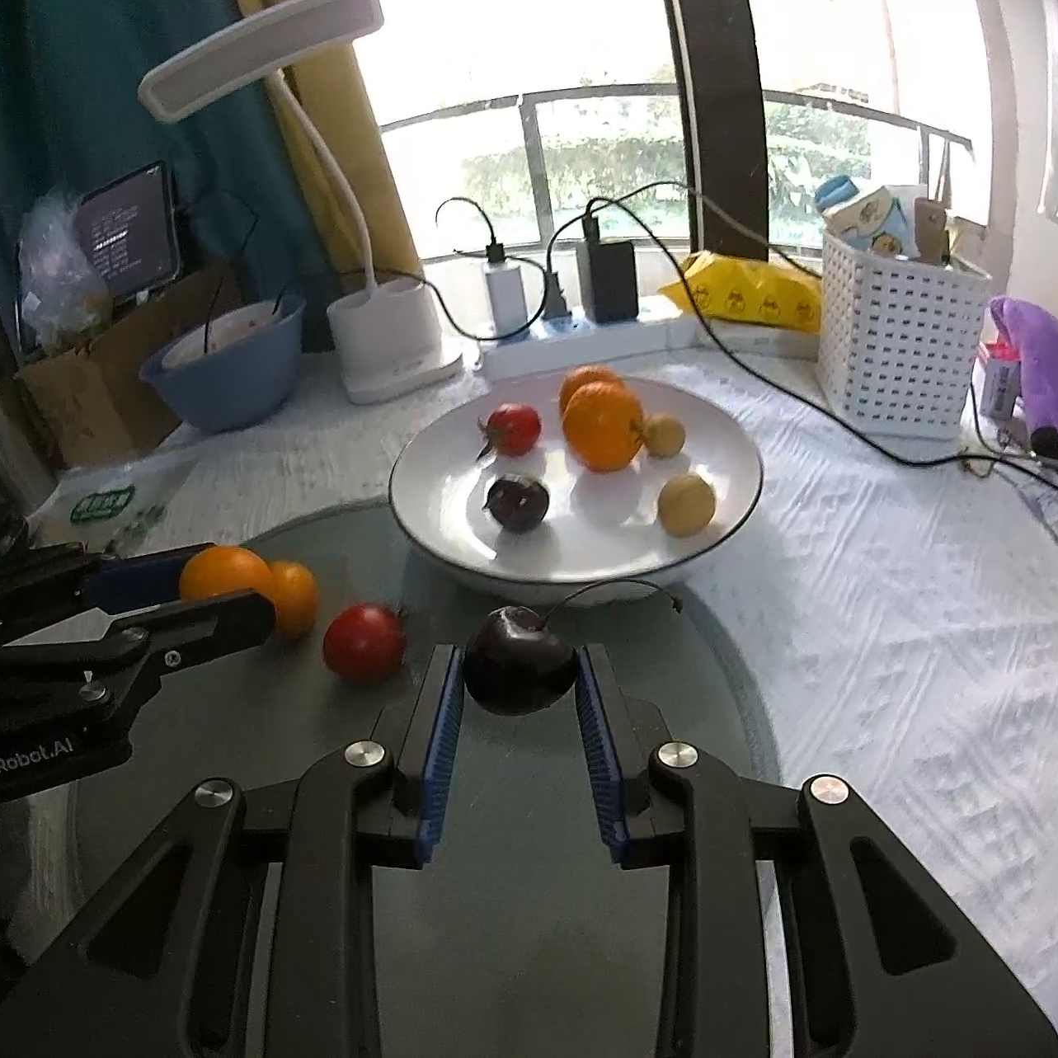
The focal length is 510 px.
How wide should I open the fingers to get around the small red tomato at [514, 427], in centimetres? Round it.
Approximately 3 cm.
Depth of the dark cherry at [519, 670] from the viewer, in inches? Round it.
Approximately 4 in.
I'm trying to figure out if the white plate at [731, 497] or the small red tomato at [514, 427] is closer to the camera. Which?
The white plate.
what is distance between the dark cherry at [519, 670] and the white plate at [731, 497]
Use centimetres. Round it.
Approximately 14 cm.
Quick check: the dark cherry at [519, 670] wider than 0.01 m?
Yes.
